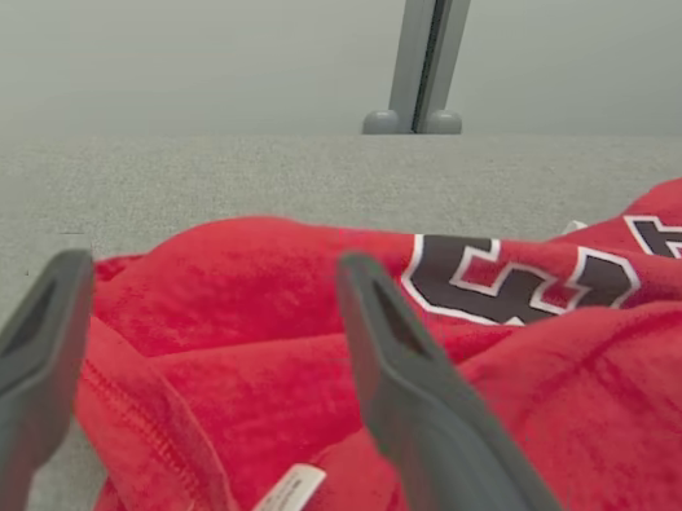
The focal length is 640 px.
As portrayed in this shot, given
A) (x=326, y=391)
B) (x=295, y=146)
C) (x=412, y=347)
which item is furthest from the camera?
(x=295, y=146)

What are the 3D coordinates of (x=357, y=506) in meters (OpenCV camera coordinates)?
(0.004, 0.065, 0.169)

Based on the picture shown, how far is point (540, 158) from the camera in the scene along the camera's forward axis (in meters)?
0.415

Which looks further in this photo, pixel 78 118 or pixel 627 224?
pixel 78 118

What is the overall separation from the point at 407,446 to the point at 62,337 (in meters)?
0.046

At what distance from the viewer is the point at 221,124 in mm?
710

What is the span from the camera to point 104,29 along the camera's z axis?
0.624m

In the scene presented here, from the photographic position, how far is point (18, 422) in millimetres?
68

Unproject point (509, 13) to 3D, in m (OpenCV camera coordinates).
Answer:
(0.169, -0.246, 0.667)

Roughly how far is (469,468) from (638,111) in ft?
2.543

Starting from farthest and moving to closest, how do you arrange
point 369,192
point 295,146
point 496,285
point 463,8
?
point 463,8 > point 295,146 > point 369,192 > point 496,285

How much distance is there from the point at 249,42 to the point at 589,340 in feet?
1.754

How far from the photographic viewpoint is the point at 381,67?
69.0 centimetres

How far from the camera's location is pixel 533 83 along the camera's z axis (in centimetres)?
72.0

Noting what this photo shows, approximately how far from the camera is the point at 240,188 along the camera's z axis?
1.158ft

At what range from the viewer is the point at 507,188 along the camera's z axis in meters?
0.373

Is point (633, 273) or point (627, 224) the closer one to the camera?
point (633, 273)

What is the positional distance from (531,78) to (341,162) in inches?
15.92

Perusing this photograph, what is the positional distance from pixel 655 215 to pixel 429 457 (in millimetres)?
232

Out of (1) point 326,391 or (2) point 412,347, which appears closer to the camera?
(2) point 412,347

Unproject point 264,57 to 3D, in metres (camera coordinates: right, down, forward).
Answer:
(-0.081, -0.212, 0.666)

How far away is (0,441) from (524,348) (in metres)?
0.171

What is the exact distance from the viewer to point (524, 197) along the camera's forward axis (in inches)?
14.41
